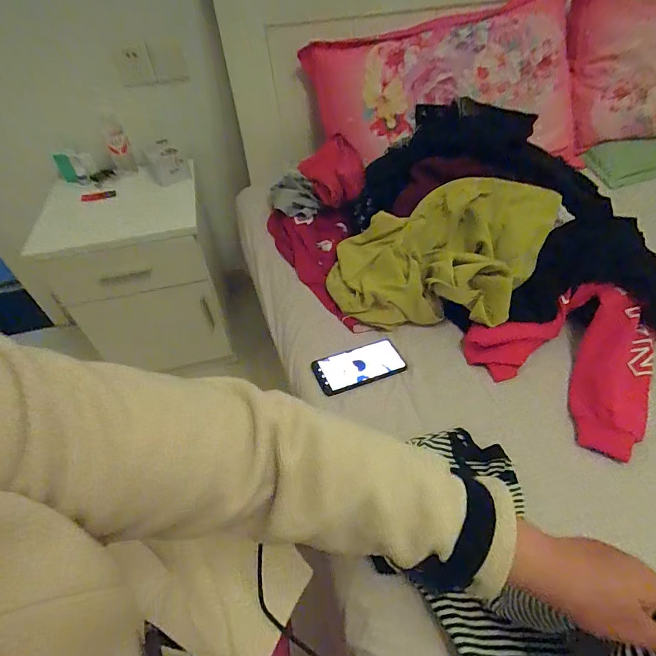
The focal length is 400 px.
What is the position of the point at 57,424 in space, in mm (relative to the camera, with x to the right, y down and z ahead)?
(-123, 44, 180)

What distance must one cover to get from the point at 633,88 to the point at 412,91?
0.65 metres

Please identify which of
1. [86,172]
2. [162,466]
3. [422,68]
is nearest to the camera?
[162,466]

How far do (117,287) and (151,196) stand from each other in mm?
301

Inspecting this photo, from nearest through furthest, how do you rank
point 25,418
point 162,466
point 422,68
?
point 25,418 → point 162,466 → point 422,68

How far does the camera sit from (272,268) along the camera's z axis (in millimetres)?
949

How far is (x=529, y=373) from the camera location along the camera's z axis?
0.68 metres

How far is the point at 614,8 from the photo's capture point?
1035 millimetres

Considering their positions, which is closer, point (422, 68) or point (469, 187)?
point (469, 187)

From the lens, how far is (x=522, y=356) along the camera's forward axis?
0.69 metres

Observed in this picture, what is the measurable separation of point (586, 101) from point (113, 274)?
1351 mm

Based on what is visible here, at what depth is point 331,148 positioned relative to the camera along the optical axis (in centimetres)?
94.3

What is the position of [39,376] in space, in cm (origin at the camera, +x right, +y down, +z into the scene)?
(-13.3, 2.2, 18.3)

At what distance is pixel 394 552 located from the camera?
272 millimetres

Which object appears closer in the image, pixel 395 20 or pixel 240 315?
pixel 395 20

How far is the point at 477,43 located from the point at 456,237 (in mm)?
591

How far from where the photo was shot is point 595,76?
3.553 feet

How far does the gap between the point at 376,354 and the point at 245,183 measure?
0.68m

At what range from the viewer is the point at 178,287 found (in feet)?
3.36

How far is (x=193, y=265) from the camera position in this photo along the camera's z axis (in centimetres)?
99.4

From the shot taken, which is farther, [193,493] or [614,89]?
[614,89]

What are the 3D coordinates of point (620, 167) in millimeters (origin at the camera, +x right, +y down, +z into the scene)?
(832, -456, 1128)

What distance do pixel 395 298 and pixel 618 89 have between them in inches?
37.61
